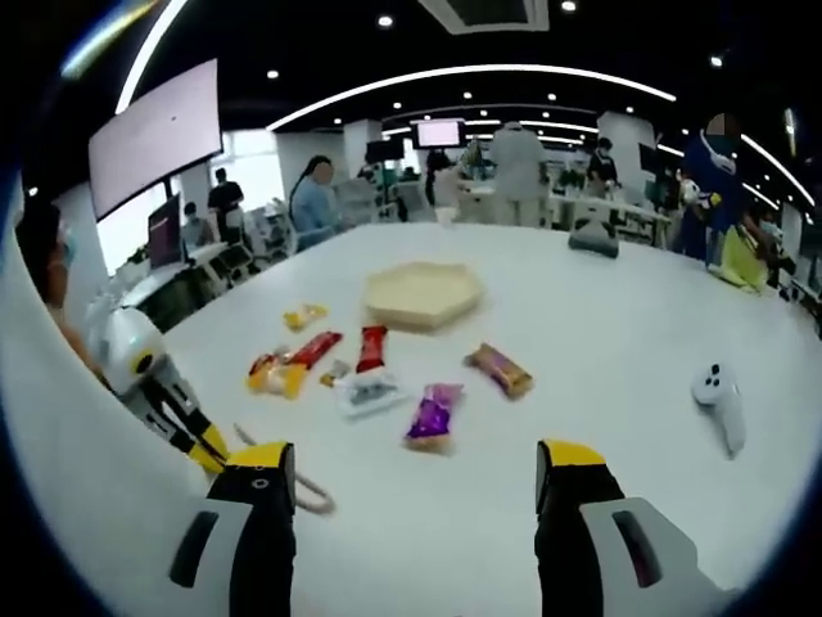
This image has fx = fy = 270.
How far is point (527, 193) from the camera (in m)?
2.044
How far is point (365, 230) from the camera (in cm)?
112.4
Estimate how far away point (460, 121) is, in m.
2.407
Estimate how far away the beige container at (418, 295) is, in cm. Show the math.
Physical size ≈ 19.9 cm
Edges: (365, 296), (480, 296)
Size in the image = 480 − 365 = 115 px
Depth = focal length × physical size / size in the image = 270 × 19.9 / 115 = 46.7 cm
